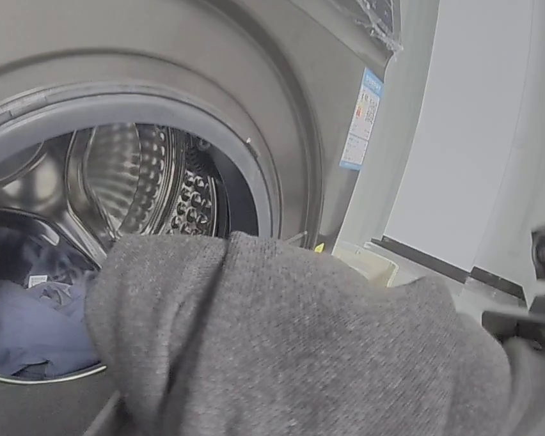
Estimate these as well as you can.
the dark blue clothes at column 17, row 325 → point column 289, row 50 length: 0.441 m
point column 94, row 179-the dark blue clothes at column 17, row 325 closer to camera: the dark blue clothes at column 17, row 325
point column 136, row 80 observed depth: 0.165 m
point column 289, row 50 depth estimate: 0.236 m
